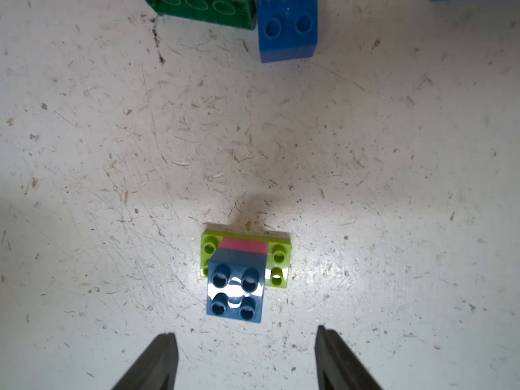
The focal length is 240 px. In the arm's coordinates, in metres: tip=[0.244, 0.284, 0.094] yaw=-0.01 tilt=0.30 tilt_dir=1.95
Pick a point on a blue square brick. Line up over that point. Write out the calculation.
Blue square brick: pixel (288, 18)
Going straight down, the gripper lands at: (252, 292)
Offset right in the image ≈ 0.017 m
Offset up in the image ≈ 0.140 m
Image right, in the arm's axes = (cos(yaw), sin(yaw)) = (cos(-0.01), sin(-0.01)) = (1.000, -0.010)
Image up, in the arm's axes = (-sin(yaw), cos(yaw)) = (0.010, 1.000)
Move = offset right · image right + offset up · image up = 0.017 · (1.000, -0.010) + 0.140 · (0.010, 1.000) = (0.018, 0.140) m
Goal = tip + move = (0.244, 0.284) + (0.018, 0.140) = (0.262, 0.424) m
Distance to move = √(0.018² + 0.140²) = 0.141 m
Lined up before moving (within 0.02 m)? 0.141 ≥ 0.02, so no
